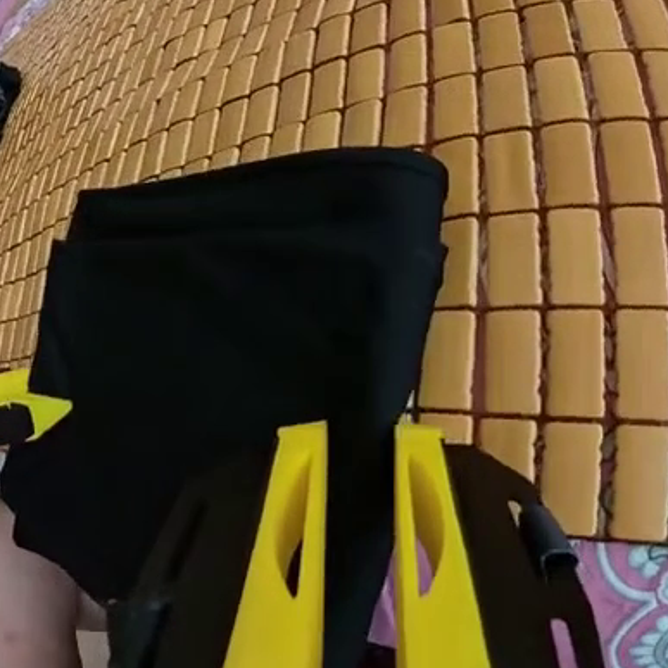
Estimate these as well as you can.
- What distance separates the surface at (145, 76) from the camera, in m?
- ~0.396 m
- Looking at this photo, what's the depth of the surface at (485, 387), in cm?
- ~17.6 cm
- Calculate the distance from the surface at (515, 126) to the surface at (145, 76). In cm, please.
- ~34.6 cm
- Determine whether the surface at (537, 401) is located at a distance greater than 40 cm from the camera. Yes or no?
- No
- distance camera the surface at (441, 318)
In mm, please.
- ~193 mm
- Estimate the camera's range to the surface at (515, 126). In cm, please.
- ~19.8 cm
